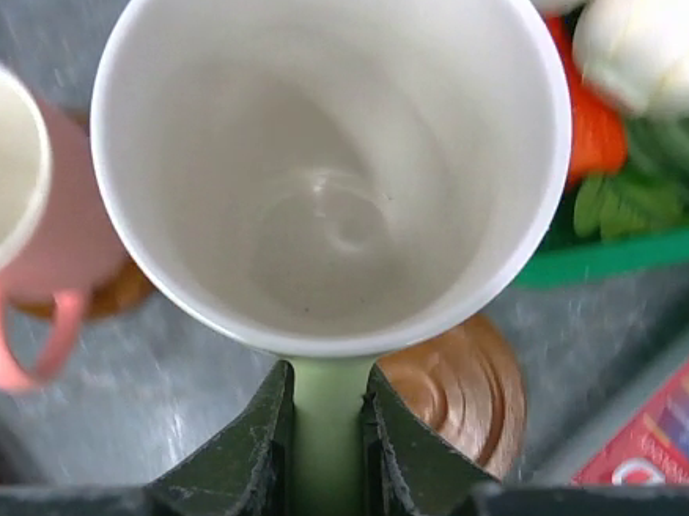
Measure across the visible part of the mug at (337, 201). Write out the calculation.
True size ≈ 7.2 cm
Edges: (172, 300), (561, 68)
Size in pixels = √((561 - 172)² + (300 - 68)²) = 453 px
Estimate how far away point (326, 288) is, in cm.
15.1
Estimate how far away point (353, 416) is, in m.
0.107
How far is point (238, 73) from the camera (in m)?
0.126
